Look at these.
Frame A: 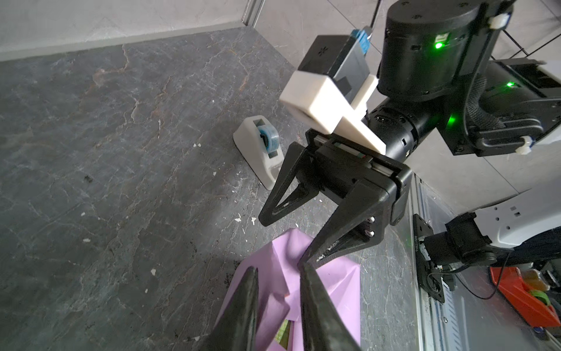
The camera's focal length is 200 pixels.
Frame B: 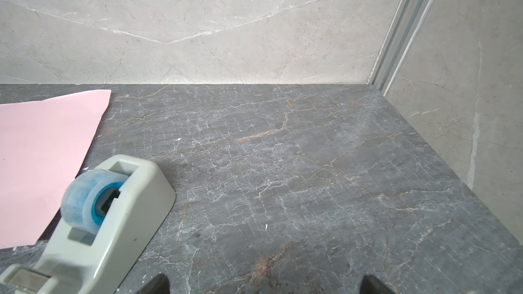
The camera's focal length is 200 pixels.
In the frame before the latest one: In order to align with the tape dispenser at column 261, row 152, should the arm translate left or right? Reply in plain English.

To center on the tape dispenser at column 261, row 152, the arm must translate left.

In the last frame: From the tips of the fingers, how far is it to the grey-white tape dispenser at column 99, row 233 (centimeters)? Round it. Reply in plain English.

The distance separating the grey-white tape dispenser at column 99, row 233 from the fingertips is 13 centimetres.

